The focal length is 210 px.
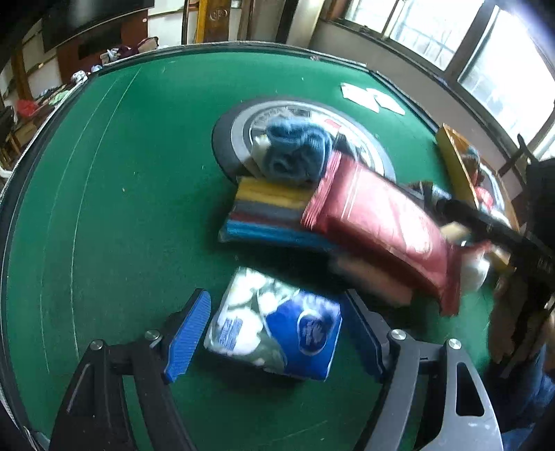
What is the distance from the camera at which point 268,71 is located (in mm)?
312

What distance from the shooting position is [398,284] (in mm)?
131

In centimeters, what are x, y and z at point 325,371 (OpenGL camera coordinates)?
(2.7, -7.3, -9.6)

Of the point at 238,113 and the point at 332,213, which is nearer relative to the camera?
the point at 332,213

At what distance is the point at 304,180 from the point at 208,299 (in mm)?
96

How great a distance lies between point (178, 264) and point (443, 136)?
1.636 feet

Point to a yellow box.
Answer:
(454, 163)

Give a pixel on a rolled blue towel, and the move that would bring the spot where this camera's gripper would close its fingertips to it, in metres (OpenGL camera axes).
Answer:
[295,149], offset (0.013, 0.089, 0.001)

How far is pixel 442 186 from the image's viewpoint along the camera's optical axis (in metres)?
0.255

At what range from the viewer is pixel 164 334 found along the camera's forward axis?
0.236ft

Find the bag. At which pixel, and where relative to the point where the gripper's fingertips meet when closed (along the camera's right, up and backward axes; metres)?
(375, 226), offset (0.061, 0.040, 0.010)

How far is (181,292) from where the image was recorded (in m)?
0.126

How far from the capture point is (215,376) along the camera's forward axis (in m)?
0.106

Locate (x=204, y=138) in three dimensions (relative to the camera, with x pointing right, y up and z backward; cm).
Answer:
(-7.2, 9.7, -19.3)

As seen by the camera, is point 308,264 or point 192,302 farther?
point 308,264

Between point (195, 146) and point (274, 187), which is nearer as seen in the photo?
point (274, 187)

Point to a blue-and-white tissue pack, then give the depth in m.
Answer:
(274, 333), 0.100 m

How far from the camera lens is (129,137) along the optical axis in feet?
0.582

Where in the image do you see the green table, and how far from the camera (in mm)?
(114,208), 140 mm

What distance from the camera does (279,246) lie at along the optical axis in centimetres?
15.6

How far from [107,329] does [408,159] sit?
392 mm

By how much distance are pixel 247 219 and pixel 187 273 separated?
5.4 cm
